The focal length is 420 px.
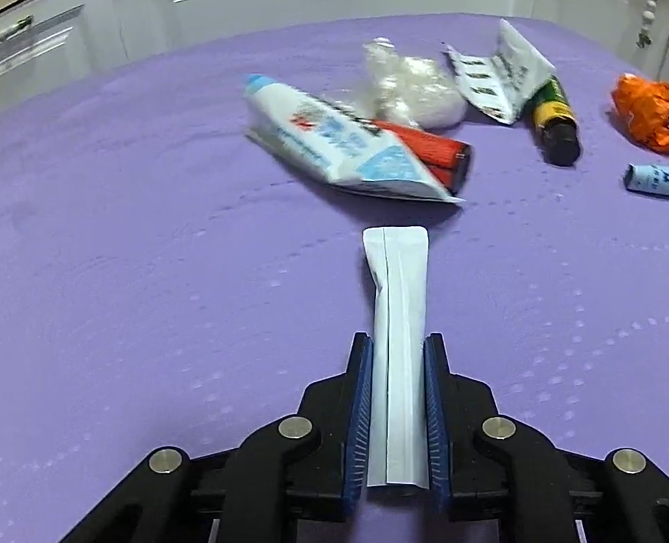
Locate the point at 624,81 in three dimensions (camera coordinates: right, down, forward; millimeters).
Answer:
(177, -118, 198)

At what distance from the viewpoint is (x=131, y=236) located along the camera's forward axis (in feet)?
0.628

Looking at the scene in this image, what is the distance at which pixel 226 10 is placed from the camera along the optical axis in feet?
1.963

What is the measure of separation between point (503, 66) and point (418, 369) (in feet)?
0.810

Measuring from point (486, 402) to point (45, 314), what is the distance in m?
0.186

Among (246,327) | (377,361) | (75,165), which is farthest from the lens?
(75,165)

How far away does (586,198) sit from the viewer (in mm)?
180

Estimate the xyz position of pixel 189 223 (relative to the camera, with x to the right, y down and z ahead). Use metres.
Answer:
(-0.069, -0.021, 0.192)

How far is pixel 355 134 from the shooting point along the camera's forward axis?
0.182 meters

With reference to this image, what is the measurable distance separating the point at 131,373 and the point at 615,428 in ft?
0.557

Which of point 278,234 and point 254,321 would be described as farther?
point 278,234

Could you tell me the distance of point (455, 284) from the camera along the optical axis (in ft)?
0.510

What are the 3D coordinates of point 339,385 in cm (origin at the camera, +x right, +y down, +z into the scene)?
(0.1, 2.7, 9.9)

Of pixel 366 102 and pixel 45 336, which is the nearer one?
pixel 45 336

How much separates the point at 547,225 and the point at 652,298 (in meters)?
0.058

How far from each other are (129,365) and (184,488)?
0.299ft

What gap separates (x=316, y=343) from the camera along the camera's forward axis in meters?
0.145

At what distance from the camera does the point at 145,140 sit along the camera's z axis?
9.93 inches

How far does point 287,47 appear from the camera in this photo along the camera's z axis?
34.0cm

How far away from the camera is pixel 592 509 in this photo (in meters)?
0.060

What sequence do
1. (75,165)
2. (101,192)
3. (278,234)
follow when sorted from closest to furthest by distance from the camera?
(278,234) < (101,192) < (75,165)

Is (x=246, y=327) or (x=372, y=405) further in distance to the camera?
(x=246, y=327)

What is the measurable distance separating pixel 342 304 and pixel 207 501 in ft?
0.314
